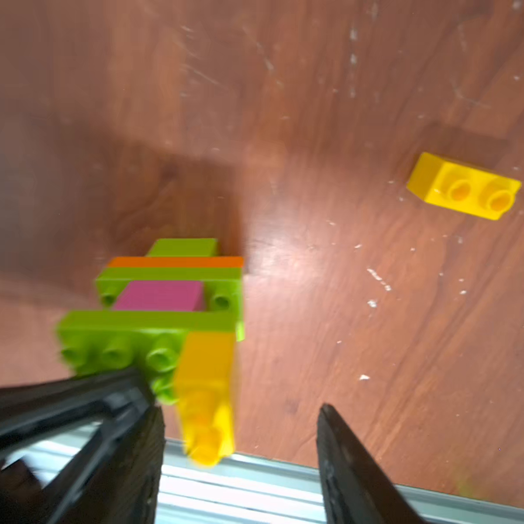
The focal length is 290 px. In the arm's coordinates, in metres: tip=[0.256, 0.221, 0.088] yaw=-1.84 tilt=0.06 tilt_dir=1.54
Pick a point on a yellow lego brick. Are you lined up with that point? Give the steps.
Yellow lego brick: pixel (461, 188)
Spot straight below the gripper: (252, 283)
Error right in the image ≈ 0.083 m
Error up in the image ≈ 0.058 m
Image right, in the arm's axes = (cos(yaw), sin(yaw)) = (cos(-1.84), sin(-1.84)) = (-0.266, -0.964)
Image up, in the arm's axes = (-sin(yaw), cos(yaw)) = (0.964, -0.266)
Move = error right × image right + error up × image up = 0.083 × (-0.266, -0.964) + 0.058 × (0.964, -0.266) = (0.034, -0.095) m
New position = tip + move = (0.256, 0.221) + (0.034, -0.095) = (0.290, 0.126) m
Distance to move = √(0.034² + (-0.095)²) = 0.101 m
Lined up (within 0.02 m)? 0.101 ≥ 0.02, so no
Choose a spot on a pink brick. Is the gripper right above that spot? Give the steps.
Pink brick: pixel (147, 295)
Spot straight below the gripper: (252, 283)
Error right in the image ≈ -0.038 m
Error up in the image ≈ 0.026 m (as if seen from straight overhead; perspective puts the point's pixel below the landing spot)
Image right, in the arm's axes = (cos(yaw), sin(yaw)) = (cos(-1.84), sin(-1.84)) = (-0.266, -0.964)
Image up, in the arm's axes = (-sin(yaw), cos(yaw)) = (0.964, -0.266)
Move = error right × image right + error up × image up = -0.038 × (-0.266, -0.964) + 0.026 × (0.964, -0.266) = (0.035, 0.030) m
New position = tip + move = (0.256, 0.221) + (0.035, 0.030) = (0.291, 0.251) m
Distance to move = √(0.035² + 0.030²) = 0.046 m
Lined up (within 0.02 m)? 0.046 ≥ 0.02, so no
